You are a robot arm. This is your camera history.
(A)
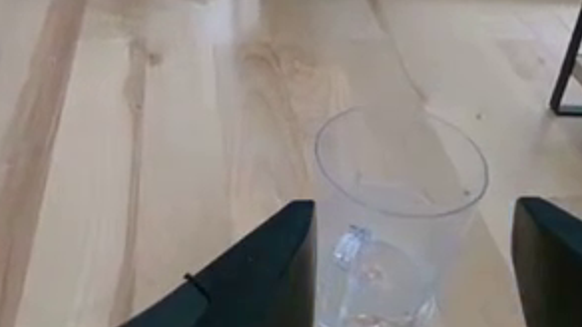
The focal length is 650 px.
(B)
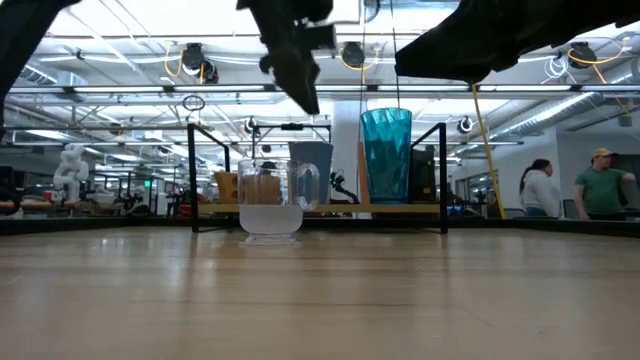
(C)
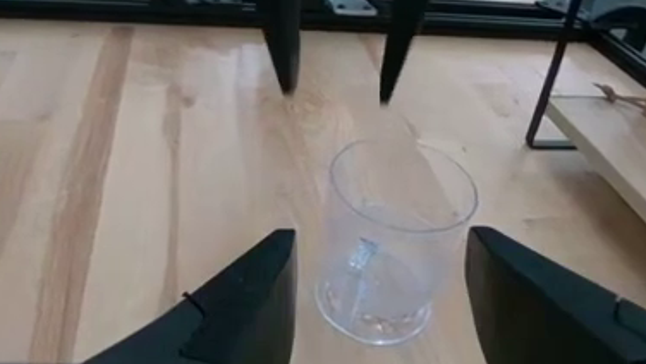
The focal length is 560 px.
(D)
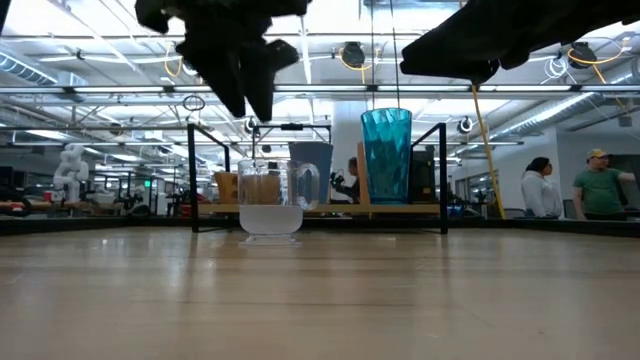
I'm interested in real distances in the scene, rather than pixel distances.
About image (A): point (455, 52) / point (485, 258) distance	0.221 m
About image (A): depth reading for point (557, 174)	0.396 m
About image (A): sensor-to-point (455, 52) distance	0.506 m
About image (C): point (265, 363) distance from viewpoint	0.078 m
